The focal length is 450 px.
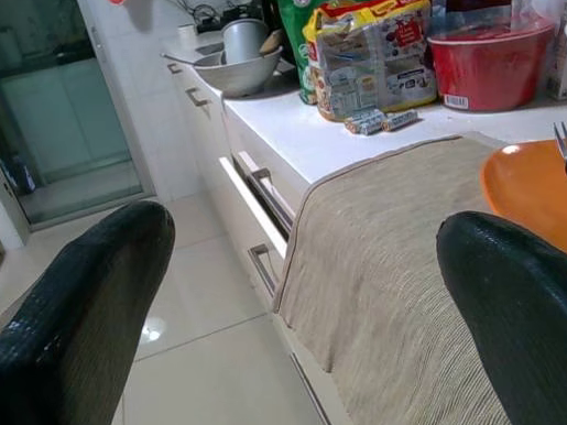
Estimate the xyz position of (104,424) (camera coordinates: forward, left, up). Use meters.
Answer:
(0.072, 0.029, -0.034)

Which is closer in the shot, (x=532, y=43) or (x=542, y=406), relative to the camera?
(x=542, y=406)

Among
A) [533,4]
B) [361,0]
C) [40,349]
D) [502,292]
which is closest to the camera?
[40,349]

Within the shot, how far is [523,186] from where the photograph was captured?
13.65 inches

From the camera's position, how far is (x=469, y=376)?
237mm

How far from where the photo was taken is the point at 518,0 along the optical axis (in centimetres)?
51.3

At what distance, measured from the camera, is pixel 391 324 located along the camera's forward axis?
0.302 m

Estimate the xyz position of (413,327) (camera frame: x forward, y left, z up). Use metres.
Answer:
(0.279, -0.080, -0.071)

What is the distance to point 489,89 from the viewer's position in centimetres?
50.1

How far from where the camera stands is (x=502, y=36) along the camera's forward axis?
1.544 ft

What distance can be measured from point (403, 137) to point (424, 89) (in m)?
0.102

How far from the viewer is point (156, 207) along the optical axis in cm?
9.6

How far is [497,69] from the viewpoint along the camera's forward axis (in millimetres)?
487

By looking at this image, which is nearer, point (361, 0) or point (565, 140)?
point (565, 140)

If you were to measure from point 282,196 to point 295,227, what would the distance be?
0.124 m

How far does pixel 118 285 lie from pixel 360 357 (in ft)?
0.992

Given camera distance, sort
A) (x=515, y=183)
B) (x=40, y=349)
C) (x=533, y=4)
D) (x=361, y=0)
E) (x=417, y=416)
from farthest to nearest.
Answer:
(x=361, y=0) > (x=533, y=4) > (x=515, y=183) > (x=417, y=416) > (x=40, y=349)

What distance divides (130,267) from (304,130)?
0.512 meters

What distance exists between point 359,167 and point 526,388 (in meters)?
0.376

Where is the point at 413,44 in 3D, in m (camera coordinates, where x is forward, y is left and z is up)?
(0.532, -0.157, 0.203)

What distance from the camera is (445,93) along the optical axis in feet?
1.772

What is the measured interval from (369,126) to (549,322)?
47.1 cm

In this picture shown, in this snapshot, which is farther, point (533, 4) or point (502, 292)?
point (533, 4)
